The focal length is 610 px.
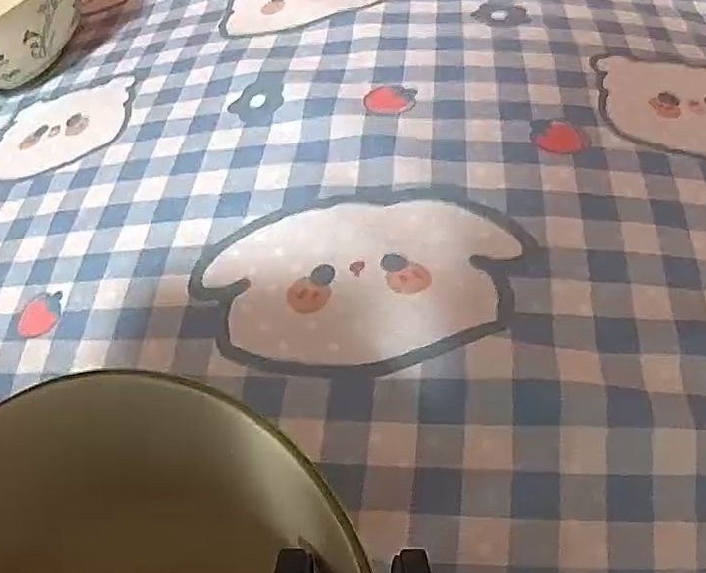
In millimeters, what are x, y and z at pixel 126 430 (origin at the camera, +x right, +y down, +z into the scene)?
(-50, 30, 126)

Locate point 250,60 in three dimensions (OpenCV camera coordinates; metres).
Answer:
(-0.055, -0.126, 0.317)

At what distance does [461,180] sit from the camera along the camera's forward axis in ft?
0.792

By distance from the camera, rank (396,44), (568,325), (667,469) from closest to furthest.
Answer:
(667,469)
(568,325)
(396,44)

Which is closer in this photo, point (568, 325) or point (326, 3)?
point (568, 325)

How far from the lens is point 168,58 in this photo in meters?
0.339

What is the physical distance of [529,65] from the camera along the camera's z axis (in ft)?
0.931

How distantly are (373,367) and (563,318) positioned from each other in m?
0.067

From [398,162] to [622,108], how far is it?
11.1 cm

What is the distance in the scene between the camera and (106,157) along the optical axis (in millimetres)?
291

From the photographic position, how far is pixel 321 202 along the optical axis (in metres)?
0.245

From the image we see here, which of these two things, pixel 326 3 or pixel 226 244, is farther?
pixel 326 3

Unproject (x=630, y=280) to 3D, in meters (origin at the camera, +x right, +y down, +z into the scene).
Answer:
(0.099, -0.006, 0.204)

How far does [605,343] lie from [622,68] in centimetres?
16.7

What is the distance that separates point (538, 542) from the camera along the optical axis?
0.158m

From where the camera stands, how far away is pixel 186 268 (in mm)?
236

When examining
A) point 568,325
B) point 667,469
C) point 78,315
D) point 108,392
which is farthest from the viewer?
point 78,315

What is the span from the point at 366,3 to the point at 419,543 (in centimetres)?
30.2

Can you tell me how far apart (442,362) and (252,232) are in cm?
9.5

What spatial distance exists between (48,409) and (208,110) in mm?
209

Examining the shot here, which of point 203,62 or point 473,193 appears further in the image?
point 203,62

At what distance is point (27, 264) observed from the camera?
0.845 feet

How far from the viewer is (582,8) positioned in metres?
0.315
